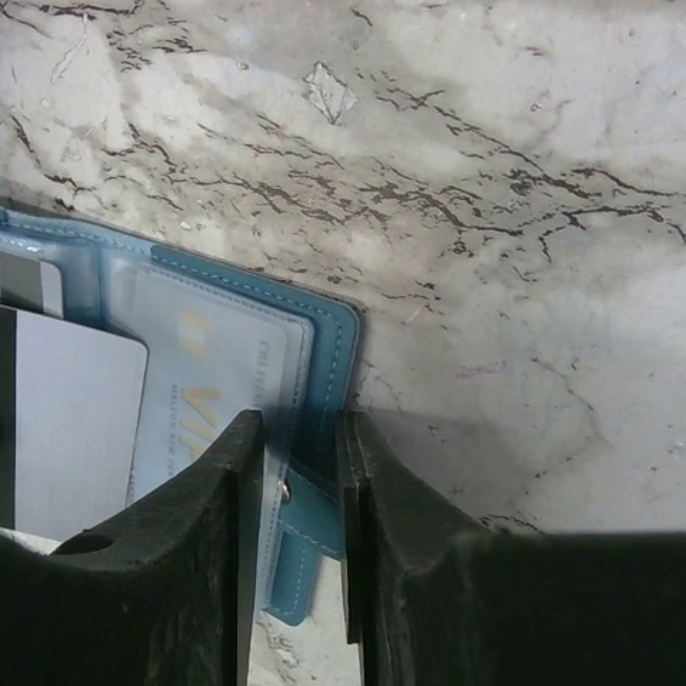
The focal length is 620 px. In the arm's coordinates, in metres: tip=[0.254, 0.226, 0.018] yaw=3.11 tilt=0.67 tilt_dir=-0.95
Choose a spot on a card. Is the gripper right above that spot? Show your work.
Card: at (47, 370)
Where the gripper would land: (309, 418)
Gap right in the image: about -0.077 m
Gap up in the image: about 0.003 m
Image right, in the arm's axes = (cos(yaw), sin(yaw)) = (cos(3.11), sin(3.11)) = (-1.000, 0.032)
Image up, in the arm's axes = (-sin(yaw), cos(yaw)) = (-0.032, -1.000)
Move = gap right * image right + gap up * image up = -0.077 * (-1.000, 0.032) + 0.003 * (-0.032, -1.000) = (0.077, -0.005) m
Target = tip + move = (0.254, 0.226) + (0.077, -0.005) = (0.331, 0.221) m
Length of the move = sqrt(0.077^2 + (-0.005)^2) = 0.077 m
Lined up (within 0.02 m)? 0.077 >= 0.02, so no
